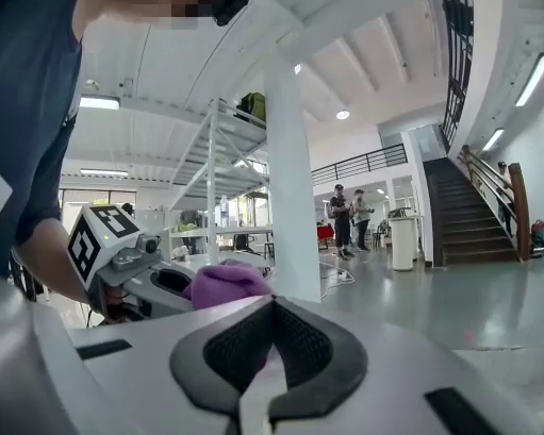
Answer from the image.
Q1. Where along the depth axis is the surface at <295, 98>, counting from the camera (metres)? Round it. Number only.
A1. 1.18

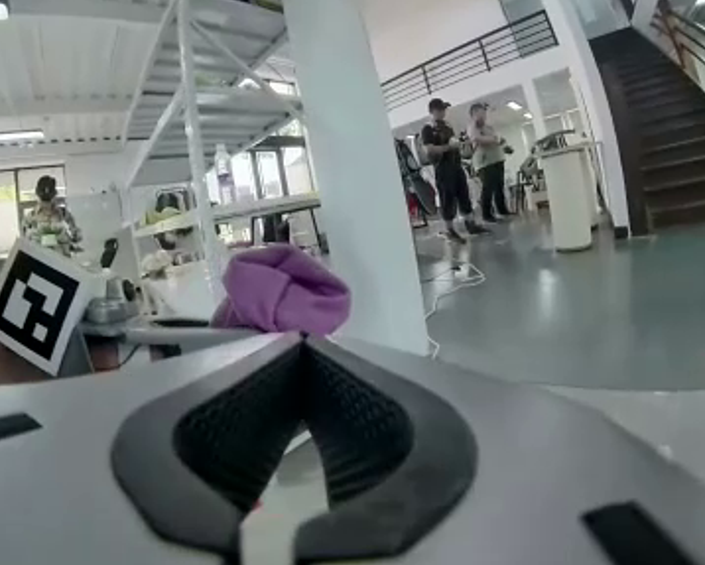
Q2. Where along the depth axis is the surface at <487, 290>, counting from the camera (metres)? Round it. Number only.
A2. 1.80

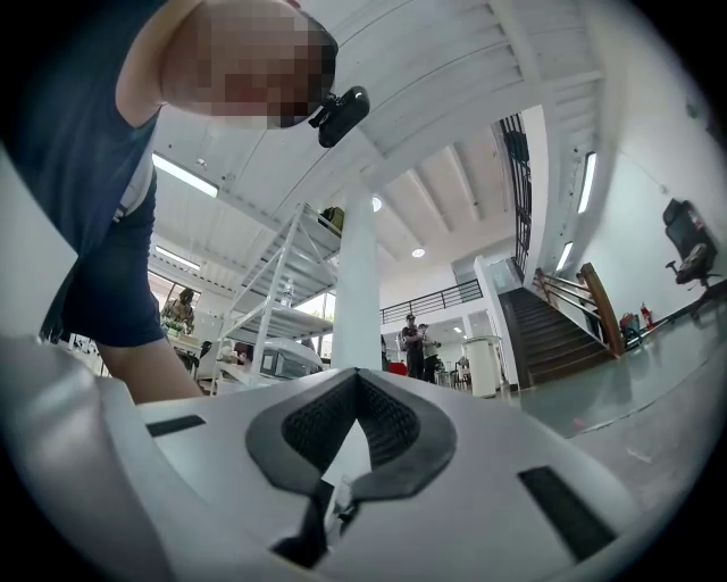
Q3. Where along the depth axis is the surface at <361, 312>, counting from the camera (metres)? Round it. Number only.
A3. 1.10

